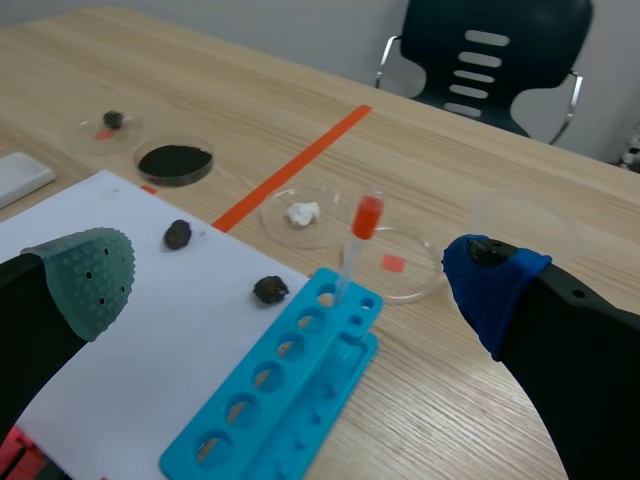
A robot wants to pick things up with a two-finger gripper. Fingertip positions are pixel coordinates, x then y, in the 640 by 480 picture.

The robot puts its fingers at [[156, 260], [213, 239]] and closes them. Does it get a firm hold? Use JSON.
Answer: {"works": false, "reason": "slips"}

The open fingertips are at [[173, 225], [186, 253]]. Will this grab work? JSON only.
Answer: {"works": true}

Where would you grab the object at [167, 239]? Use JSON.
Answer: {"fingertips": [[151, 248], [206, 228]]}

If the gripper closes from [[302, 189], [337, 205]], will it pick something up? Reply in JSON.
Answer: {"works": false, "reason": "misses"}

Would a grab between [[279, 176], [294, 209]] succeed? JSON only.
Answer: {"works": false, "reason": "finger_hits_object"}

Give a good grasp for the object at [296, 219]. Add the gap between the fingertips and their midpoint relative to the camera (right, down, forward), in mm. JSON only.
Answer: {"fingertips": [[288, 235], [316, 199]], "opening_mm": 63, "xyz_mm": [-24, -22, 409]}

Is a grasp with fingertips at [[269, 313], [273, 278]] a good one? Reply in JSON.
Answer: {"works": true}

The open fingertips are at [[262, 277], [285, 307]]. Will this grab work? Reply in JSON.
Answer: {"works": true}

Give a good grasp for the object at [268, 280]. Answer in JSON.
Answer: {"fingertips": [[255, 280], [285, 308]]}

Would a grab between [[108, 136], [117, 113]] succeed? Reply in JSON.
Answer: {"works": true}

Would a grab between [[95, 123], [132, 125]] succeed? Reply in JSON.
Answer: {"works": true}

